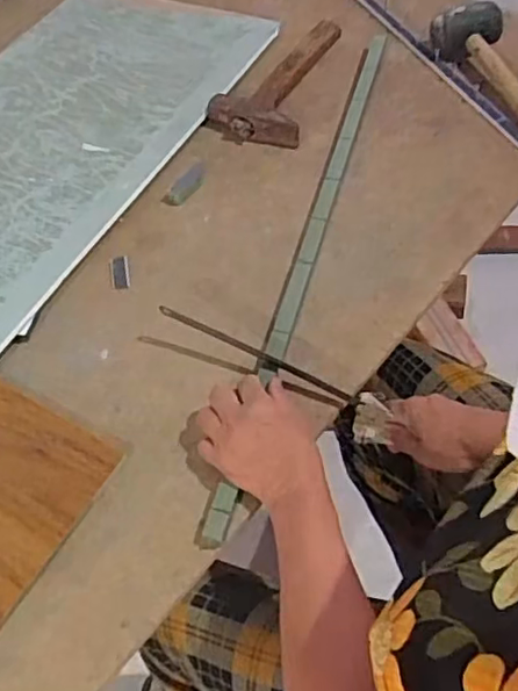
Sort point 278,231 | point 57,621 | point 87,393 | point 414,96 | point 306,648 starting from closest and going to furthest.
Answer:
point 306,648 < point 57,621 < point 87,393 < point 278,231 < point 414,96

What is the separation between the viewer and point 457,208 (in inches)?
29.49

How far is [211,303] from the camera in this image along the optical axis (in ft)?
2.370

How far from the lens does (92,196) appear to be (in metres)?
0.799

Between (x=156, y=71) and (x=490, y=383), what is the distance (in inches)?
23.26

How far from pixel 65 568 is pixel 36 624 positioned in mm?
45

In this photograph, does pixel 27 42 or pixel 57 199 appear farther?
pixel 27 42

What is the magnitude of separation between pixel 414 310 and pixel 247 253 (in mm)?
191

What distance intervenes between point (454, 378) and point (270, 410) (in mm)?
205

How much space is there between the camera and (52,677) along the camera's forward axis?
0.548 meters

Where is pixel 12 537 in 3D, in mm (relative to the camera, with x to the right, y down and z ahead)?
(-208, 161, 603)

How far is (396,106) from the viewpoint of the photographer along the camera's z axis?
2.748ft

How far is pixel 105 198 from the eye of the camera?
2.629ft

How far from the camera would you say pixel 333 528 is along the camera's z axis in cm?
52.7

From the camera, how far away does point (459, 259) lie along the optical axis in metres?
0.721

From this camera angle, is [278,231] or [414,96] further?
[414,96]

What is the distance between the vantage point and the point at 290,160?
0.817 meters

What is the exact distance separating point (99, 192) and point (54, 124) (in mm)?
141

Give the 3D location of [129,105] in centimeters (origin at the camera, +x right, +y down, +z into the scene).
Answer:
(-16.5, -30.8, 88.3)

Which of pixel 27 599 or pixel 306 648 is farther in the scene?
pixel 27 599

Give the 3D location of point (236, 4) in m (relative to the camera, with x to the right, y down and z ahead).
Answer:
(-0.033, -0.496, 0.994)

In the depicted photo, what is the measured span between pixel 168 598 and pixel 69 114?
2.000 feet

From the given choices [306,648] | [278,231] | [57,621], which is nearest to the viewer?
[306,648]
